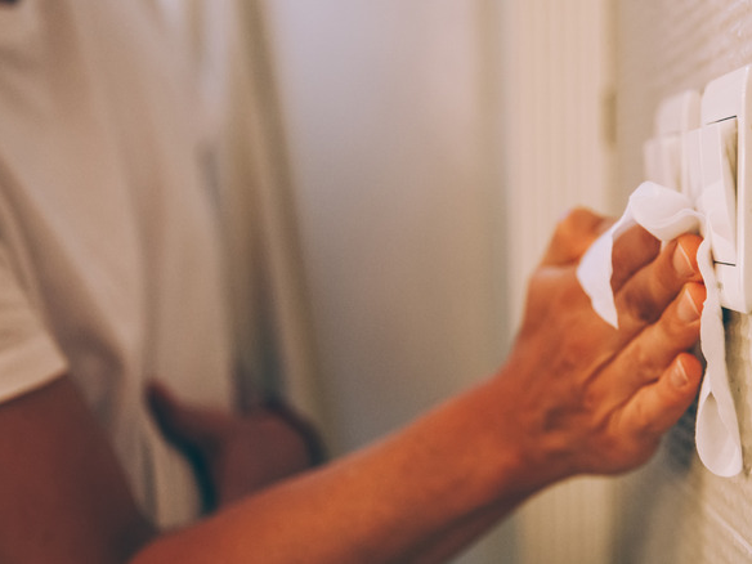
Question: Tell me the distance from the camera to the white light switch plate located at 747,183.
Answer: Roughly 251 mm.

